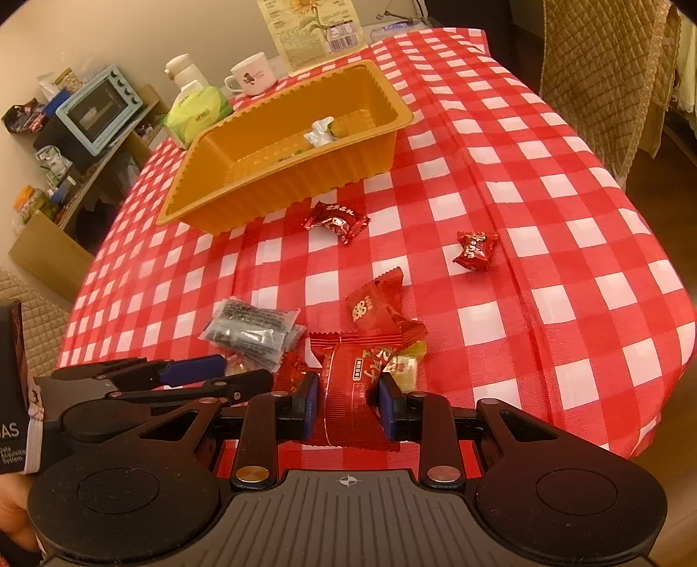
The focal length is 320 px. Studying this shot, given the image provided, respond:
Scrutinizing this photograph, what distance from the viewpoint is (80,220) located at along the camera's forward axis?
101.7 cm

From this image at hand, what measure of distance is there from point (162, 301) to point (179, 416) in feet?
1.029

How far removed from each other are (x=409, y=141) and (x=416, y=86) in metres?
0.147

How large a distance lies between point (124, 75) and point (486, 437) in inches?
71.58

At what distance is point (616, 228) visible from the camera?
0.193 m

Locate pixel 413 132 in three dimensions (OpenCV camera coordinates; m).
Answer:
(0.075, -0.192, 0.330)

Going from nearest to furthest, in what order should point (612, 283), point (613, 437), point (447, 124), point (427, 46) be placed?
1. point (613, 437)
2. point (612, 283)
3. point (447, 124)
4. point (427, 46)

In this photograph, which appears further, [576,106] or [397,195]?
[576,106]

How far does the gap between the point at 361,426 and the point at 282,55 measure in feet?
2.490

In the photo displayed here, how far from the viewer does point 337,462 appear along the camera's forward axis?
0.189 m

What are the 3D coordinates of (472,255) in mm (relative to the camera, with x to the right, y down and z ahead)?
(85, -32, 210)

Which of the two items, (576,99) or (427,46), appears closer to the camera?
(427,46)

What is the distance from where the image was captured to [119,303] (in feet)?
1.250

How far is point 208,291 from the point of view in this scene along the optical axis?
0.313m

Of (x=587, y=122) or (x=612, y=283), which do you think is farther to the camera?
(x=587, y=122)

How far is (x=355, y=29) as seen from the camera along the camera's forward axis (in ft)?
1.716

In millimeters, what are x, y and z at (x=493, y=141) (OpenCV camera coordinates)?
(150, -164, 281)

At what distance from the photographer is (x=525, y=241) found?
8.52 inches

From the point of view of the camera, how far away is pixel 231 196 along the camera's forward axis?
29.3 centimetres

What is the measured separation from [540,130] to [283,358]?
34.2cm

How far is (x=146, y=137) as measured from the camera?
44.13 inches

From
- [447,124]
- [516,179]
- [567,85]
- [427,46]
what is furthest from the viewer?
[567,85]

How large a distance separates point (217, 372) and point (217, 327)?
3.7 centimetres
